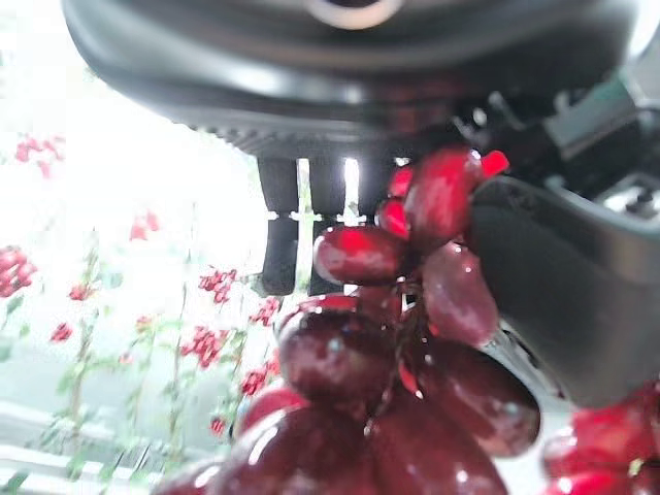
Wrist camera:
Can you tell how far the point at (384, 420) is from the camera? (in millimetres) 68 millimetres
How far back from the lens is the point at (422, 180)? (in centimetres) 7.5 centimetres
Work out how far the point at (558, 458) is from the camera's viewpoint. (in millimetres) 85 millimetres
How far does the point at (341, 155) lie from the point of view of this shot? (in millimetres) 85 millimetres
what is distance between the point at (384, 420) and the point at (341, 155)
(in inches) 2.6 inches
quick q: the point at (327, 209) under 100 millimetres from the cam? nope
